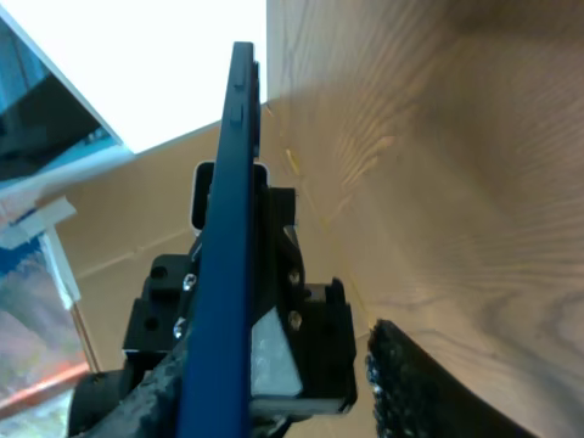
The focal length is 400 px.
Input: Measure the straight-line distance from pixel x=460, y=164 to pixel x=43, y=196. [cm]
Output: 91.6 cm
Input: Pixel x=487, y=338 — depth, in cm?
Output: 41.6 cm
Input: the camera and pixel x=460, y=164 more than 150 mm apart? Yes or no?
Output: yes
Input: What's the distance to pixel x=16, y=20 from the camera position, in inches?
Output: 19.1 in
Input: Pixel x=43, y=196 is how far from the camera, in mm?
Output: 897 mm
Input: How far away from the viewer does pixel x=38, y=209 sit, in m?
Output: 0.893 m
